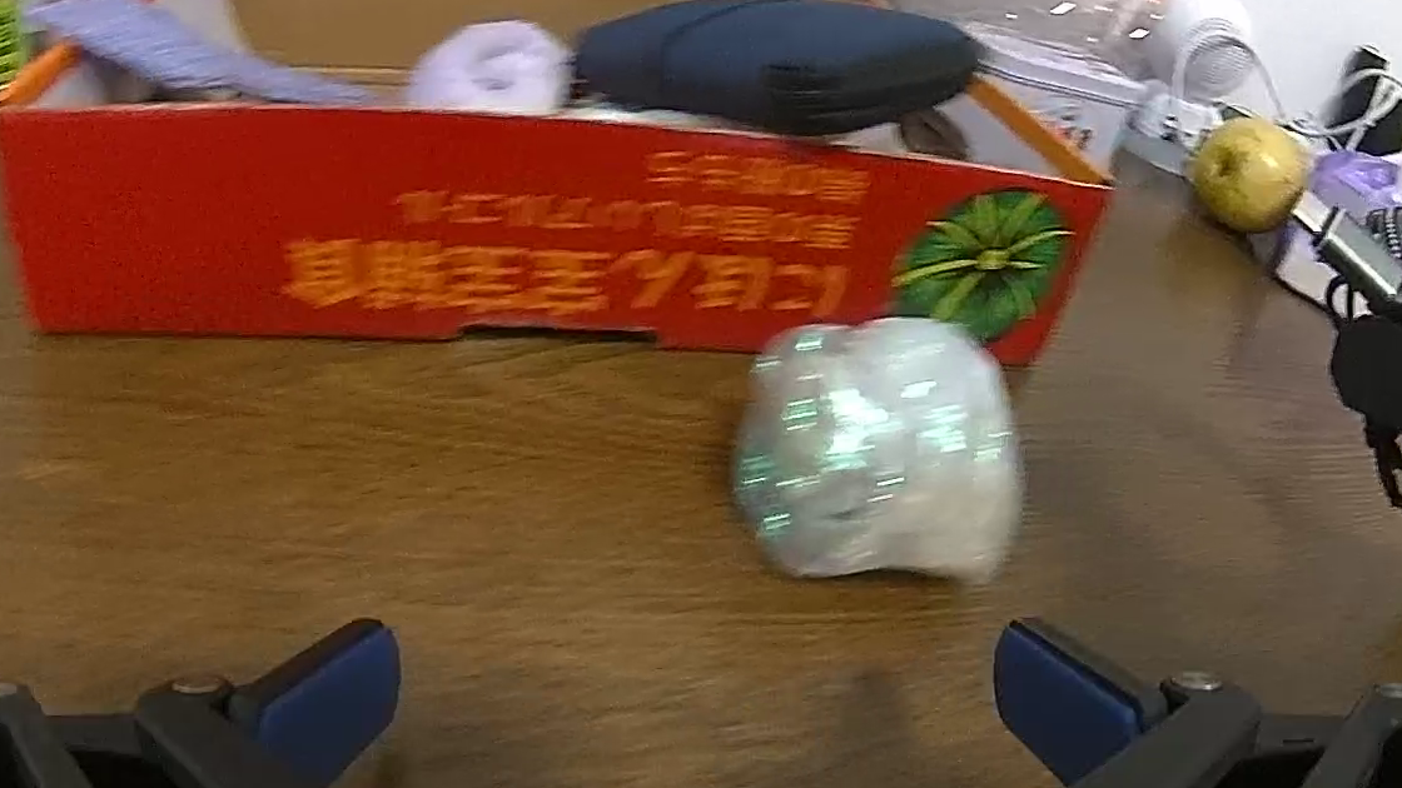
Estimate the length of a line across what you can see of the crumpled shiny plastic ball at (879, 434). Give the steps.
Physical span ≈ 5.5 cm
Opposite edges: (875, 570), (883, 319)
Apparent span = √((883 − 875)² + (570 − 319)²) = 251 px
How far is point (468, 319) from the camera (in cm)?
25.0
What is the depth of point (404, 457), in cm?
21.7
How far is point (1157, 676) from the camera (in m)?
0.199
